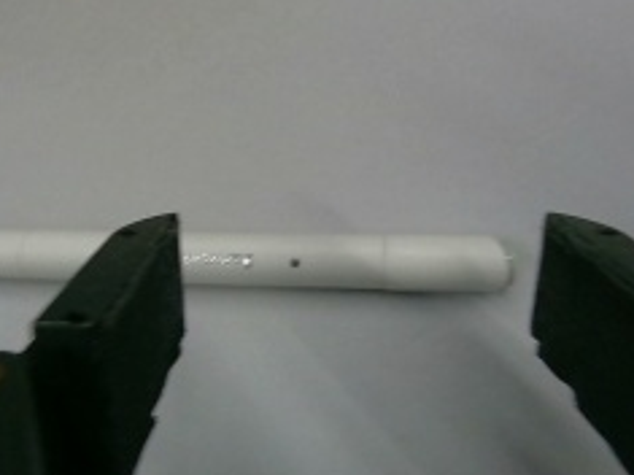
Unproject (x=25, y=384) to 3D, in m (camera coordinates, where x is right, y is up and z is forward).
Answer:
(-0.032, -0.016, 0.063)

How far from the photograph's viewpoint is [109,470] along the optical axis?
0.230 ft

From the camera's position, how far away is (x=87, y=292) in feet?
0.239

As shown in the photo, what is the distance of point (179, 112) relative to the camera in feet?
0.567

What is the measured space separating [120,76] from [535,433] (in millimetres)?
153

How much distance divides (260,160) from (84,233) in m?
0.050

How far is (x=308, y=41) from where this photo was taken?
17.8 cm

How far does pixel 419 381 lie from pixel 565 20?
113mm

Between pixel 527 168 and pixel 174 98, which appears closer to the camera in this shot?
pixel 527 168

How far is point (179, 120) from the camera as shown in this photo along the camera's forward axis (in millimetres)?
171

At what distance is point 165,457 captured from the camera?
0.427 feet

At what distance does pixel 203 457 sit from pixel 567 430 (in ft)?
0.252

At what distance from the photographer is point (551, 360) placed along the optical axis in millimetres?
94

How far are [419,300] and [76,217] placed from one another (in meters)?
0.096

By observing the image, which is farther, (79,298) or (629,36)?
(629,36)

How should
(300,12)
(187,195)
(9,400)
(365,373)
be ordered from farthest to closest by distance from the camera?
(300,12)
(187,195)
(365,373)
(9,400)

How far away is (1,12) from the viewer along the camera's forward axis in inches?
8.07

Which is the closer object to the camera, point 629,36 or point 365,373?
point 365,373

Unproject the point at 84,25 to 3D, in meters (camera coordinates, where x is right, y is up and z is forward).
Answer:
(-0.079, 0.073, 0.196)

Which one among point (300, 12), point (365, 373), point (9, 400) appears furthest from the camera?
point (300, 12)

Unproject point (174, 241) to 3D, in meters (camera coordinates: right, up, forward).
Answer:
(-0.023, -0.001, 0.093)

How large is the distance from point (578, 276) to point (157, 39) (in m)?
0.153

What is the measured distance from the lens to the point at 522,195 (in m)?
0.146
